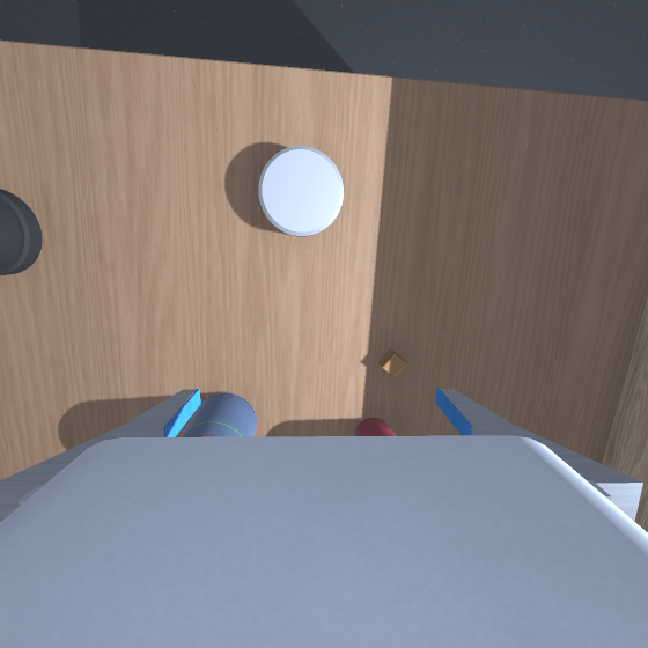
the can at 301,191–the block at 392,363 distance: 21 centimetres
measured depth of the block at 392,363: 40 centimetres
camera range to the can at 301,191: 34 centimetres
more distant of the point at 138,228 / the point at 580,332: The point at 580,332
